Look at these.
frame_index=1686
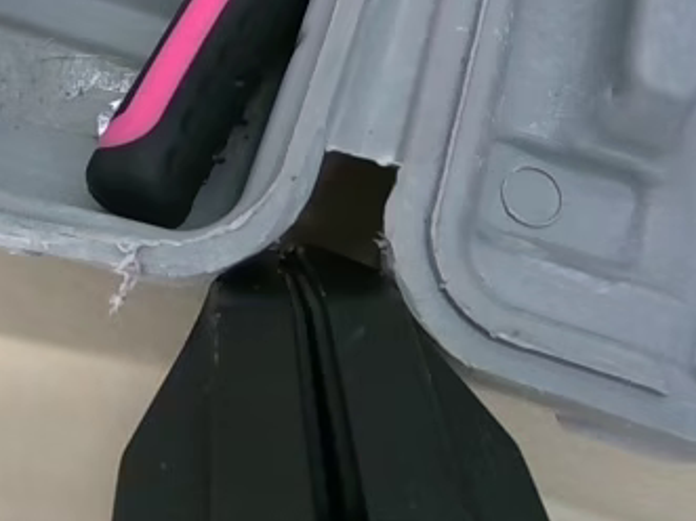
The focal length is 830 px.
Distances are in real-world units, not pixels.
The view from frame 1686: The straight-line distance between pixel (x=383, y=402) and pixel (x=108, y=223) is 3.3cm.
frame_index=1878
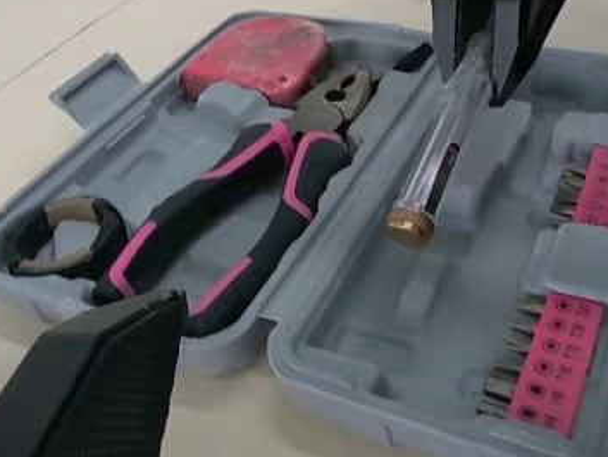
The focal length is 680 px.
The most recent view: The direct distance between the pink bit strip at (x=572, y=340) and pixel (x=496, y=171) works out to 8.5cm.
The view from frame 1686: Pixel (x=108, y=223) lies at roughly 8.0cm from the camera.
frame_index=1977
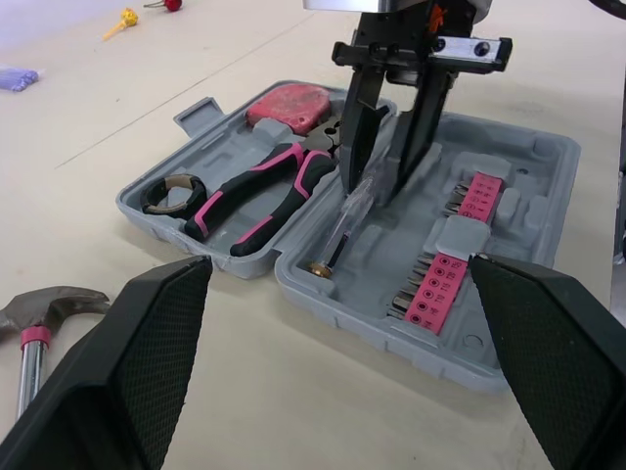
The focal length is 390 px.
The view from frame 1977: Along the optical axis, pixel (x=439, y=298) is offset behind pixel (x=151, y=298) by 10.6cm.
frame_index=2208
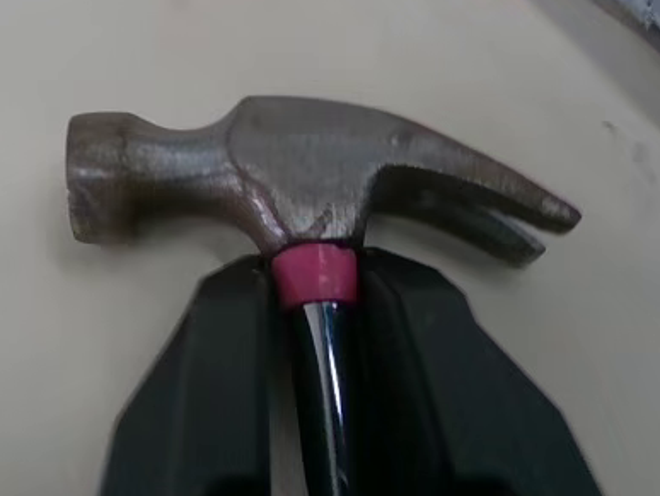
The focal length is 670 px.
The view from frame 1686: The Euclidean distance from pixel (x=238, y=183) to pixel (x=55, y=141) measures 2.5cm.
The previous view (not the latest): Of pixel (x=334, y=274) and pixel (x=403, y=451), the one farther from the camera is pixel (x=334, y=274).
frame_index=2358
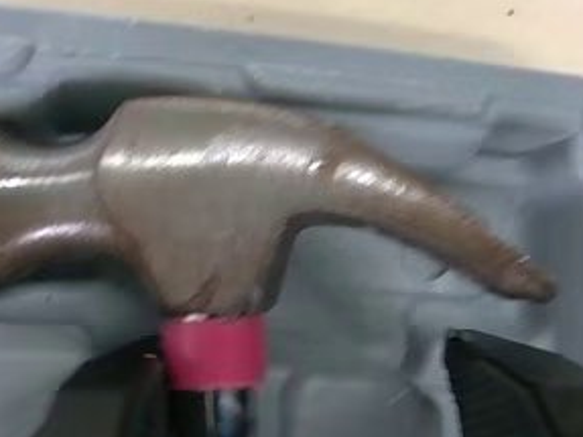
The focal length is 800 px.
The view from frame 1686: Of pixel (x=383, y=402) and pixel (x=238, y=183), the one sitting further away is pixel (x=238, y=183).
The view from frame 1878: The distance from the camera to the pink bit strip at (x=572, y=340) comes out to 17.6cm.
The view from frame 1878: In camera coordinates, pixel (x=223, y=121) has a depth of 29.2cm.
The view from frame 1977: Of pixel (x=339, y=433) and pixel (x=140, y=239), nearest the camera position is pixel (x=339, y=433).
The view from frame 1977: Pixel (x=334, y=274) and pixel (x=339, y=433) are 7.7cm apart.
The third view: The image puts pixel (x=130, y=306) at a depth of 6.8cm.
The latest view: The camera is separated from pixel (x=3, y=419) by 9.8cm.
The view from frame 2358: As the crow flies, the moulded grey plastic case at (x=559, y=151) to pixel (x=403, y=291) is 3.2cm.
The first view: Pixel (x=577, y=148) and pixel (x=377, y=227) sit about 3.3cm from each other.
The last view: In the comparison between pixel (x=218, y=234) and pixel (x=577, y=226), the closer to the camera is pixel (x=218, y=234).
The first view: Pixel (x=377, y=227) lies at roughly 9.0cm from the camera.
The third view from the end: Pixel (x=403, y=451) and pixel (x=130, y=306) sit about 12.8cm from each other.
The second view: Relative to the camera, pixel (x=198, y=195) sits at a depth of 24.2cm.
